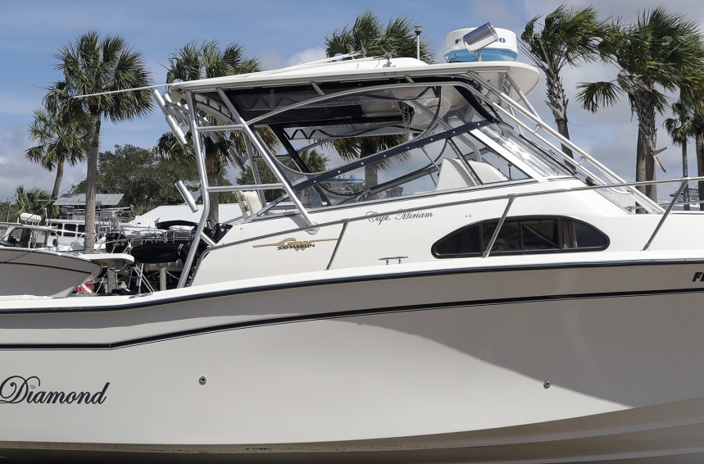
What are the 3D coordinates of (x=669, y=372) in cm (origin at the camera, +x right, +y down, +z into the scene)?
(163, 72, 515)

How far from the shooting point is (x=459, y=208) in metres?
6.04

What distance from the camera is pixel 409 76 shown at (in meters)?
6.43

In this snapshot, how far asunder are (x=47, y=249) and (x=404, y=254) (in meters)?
10.1

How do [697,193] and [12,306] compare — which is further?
[697,193]

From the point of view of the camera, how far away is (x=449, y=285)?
501 centimetres

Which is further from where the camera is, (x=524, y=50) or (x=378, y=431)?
(x=524, y=50)

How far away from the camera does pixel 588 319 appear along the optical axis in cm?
503

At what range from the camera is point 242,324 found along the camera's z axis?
5148 mm

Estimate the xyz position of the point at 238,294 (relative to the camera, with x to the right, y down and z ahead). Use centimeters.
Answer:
(-59, 32, 514)

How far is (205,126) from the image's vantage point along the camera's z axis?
6685 mm

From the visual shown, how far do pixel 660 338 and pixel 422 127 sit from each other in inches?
90.6

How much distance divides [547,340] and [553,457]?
0.72 meters

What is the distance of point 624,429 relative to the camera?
529 cm

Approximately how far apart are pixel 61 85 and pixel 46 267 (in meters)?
17.5

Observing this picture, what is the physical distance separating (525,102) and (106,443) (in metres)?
3.64

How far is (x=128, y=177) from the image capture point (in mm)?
72717

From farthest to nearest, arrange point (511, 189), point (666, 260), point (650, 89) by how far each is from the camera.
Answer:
point (650, 89) > point (511, 189) > point (666, 260)

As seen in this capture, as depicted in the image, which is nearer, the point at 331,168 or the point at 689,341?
the point at 689,341

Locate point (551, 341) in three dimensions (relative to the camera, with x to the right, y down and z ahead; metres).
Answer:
(1.01, 0.55, 5.07)

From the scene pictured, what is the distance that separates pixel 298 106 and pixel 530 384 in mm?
2524

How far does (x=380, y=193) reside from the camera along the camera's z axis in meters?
6.44

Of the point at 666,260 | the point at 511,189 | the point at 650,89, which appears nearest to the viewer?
the point at 666,260
